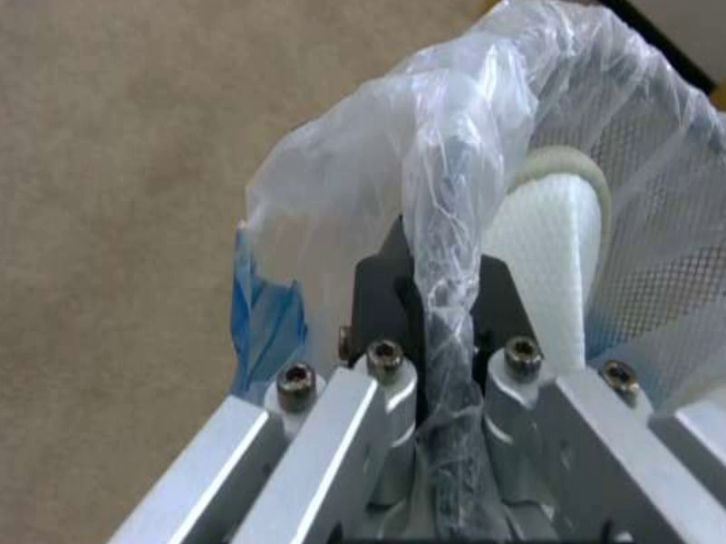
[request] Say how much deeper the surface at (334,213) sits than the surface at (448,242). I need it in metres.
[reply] About 0.056 m.
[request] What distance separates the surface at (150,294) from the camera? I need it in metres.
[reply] About 0.459 m.
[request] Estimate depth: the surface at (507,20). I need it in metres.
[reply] About 0.139 m.
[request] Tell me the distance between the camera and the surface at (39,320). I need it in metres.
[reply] About 0.414 m.
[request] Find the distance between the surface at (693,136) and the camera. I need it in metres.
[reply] About 0.174 m.
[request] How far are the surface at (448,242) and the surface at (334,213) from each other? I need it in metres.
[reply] About 0.065 m.
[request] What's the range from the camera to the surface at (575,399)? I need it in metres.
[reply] About 0.076 m.
